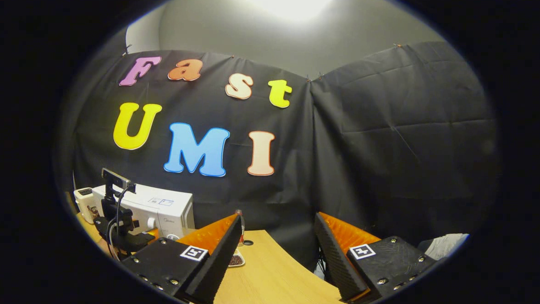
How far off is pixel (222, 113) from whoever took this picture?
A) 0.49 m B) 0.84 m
B) 0.84 m
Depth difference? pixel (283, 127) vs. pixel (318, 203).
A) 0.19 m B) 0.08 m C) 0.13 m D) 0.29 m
A) 0.19 m
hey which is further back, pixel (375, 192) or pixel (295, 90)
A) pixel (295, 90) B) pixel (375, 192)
A) pixel (295, 90)
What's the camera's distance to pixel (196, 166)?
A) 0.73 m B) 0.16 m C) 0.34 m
A) 0.73 m
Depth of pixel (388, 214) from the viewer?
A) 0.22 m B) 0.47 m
B) 0.47 m
